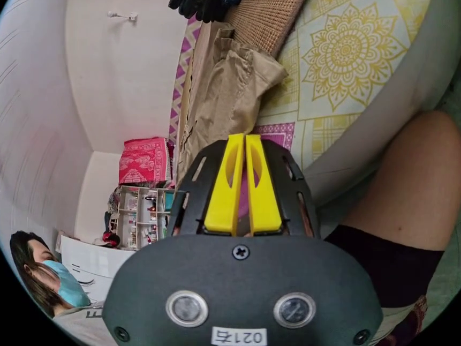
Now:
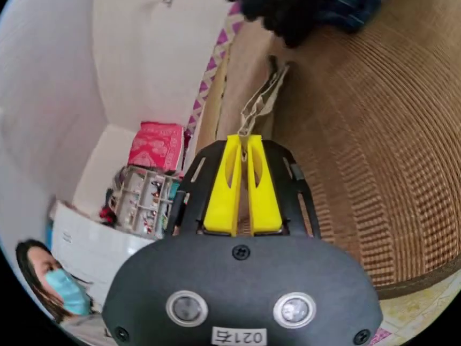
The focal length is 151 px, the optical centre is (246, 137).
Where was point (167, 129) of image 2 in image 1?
[150, 144]
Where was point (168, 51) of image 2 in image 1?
[138, 67]
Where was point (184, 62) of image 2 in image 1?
[154, 75]
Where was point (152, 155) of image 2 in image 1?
[141, 170]
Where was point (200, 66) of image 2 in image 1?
[170, 75]
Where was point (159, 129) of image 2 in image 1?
[142, 145]
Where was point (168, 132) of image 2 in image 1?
[151, 145]
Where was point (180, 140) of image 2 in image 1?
[164, 151]
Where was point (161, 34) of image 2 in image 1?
[129, 52]
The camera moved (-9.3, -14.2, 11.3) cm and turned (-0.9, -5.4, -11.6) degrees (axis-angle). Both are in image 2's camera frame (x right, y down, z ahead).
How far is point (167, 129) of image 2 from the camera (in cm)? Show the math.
In image 1: (150, 144)
Lens distortion: too large to triangulate
Depth by eye ≈ 308.3 cm
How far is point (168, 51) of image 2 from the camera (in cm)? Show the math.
In image 1: (138, 67)
Lens distortion: too large to triangulate
Depth by eye ≈ 183.8 cm
